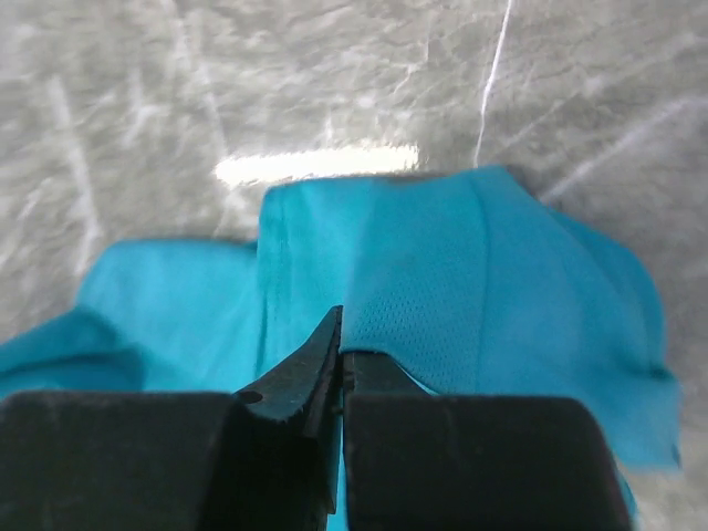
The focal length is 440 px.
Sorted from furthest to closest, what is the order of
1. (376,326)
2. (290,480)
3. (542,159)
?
(542,159) > (376,326) > (290,480)

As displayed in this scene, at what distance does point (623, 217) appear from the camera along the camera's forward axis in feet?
0.622

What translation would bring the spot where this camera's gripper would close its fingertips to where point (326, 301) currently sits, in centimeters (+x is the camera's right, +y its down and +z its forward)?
(-1.2, 0.0, 6.3)

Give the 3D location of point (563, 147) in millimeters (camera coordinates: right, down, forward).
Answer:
(89, -51, 191)

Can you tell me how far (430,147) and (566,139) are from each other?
60mm

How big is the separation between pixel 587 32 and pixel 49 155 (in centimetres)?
31.6

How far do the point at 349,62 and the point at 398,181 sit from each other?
6.2 cm

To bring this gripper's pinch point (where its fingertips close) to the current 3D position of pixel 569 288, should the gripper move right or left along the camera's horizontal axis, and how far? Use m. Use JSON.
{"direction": "right", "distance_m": 0.084}

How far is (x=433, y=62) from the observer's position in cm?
19.9

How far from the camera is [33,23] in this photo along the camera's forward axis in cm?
26.1

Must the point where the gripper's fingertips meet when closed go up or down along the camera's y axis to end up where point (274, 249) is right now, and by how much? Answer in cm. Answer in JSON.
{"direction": "up", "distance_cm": 2.6}

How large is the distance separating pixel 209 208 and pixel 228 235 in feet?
0.062

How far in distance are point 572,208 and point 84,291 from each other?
10.66 inches

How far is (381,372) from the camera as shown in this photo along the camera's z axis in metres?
0.089

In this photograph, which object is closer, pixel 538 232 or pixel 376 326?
pixel 376 326

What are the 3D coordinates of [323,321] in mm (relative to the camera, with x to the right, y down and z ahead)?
(-11, 17, 128)

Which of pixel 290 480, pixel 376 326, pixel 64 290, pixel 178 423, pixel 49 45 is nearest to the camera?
pixel 178 423

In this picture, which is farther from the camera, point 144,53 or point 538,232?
point 144,53

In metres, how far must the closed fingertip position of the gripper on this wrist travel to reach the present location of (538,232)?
0.080

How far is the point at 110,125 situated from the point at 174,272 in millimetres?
102

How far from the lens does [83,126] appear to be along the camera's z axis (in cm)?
26.8

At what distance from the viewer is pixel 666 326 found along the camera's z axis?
0.637ft

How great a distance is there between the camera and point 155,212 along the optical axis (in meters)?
0.265

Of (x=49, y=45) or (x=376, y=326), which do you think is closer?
(x=376, y=326)

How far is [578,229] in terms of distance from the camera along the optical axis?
189 millimetres

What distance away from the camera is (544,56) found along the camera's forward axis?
0.185 m

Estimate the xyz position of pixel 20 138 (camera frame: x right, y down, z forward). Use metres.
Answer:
(-0.227, -0.083, 0.285)
